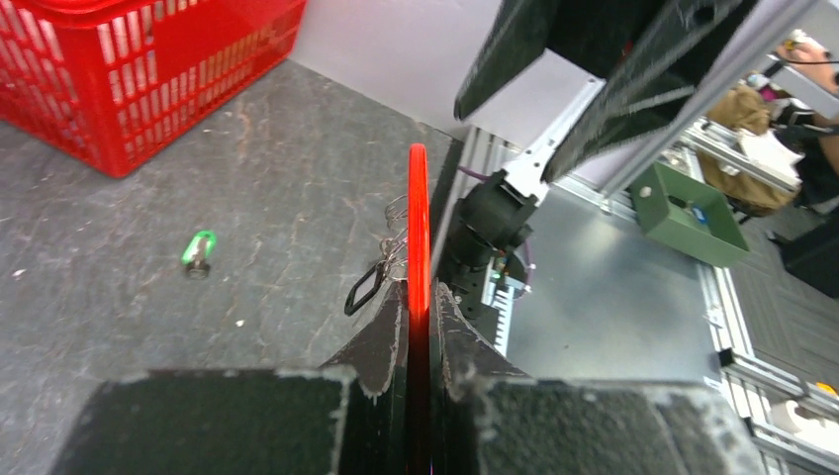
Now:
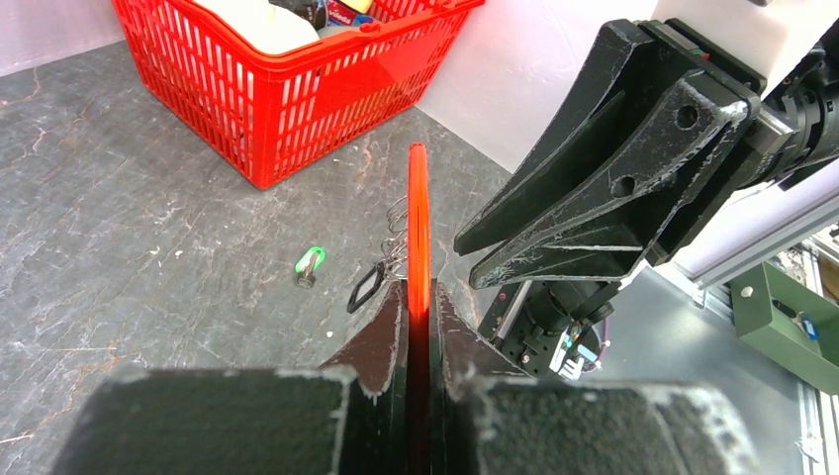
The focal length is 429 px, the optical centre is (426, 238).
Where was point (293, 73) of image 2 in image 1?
[106, 16]
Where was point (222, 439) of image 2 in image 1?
on the gripper
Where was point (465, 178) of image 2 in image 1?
[359, 128]
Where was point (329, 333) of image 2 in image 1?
[240, 322]
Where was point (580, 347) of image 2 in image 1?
[507, 277]
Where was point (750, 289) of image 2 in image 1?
[648, 189]
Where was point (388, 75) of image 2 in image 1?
[243, 21]
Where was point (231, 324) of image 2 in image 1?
[112, 340]
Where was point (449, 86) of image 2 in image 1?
[322, 31]
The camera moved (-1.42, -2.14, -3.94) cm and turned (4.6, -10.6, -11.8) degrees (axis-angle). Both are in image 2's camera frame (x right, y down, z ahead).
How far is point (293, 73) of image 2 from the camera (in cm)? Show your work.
Match in image 1: (106, 16)
Lens distortion: small
With the camera's turn undone = (106, 16) rotated by (-4.6, 10.6, 11.8) degrees = (264, 32)
Shift in y = 32 - 73 = -41 px
Pixels from centre = 32 - 238 = -206 px
Depth = (focal length · move down - pixels from centre · move ahead) / shift = (429 · (-2.14) - (-206) · (-3.94)) / (-41) = (-918.06 - 811.64) / (-41) = -1729.7 / (-41) = 42.2 cm
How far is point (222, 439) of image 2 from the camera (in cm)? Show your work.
Match in image 1: it moves with the camera, so can't triangulate
Depth ≈ 3.0 cm
